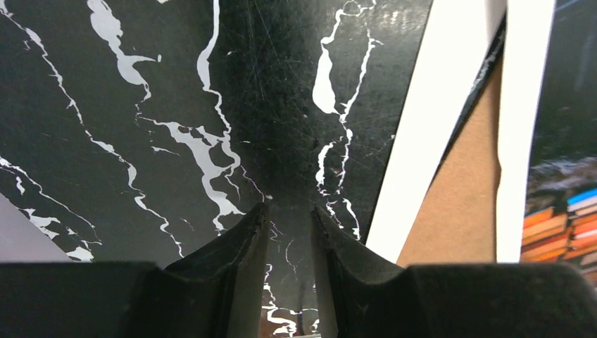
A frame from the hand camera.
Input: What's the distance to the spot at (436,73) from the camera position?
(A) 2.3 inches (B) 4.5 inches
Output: (B)
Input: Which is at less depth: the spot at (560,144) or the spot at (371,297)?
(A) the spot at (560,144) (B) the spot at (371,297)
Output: (B)
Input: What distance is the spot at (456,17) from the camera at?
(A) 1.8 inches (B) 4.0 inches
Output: (B)
